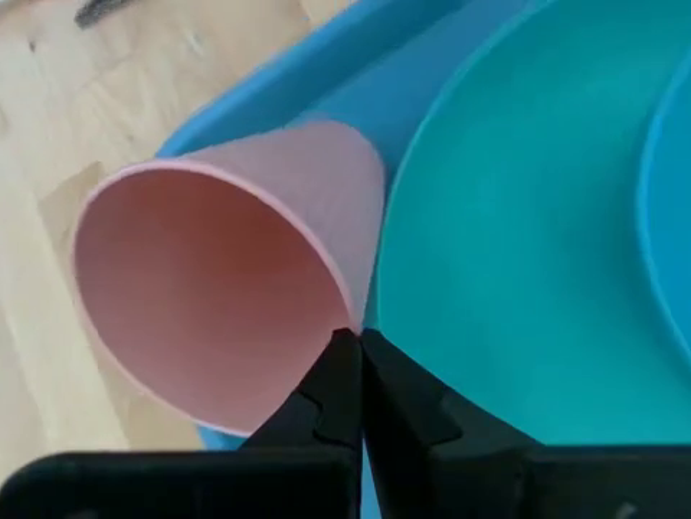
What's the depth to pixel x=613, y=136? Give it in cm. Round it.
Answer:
19 centimetres
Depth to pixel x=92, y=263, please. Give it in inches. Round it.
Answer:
4 inches
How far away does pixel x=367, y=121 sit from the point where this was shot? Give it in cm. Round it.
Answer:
22 centimetres
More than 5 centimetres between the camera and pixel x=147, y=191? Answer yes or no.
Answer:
yes
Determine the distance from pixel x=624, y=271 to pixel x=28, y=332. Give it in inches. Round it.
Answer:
12 inches
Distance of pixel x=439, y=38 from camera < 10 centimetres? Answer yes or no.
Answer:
no
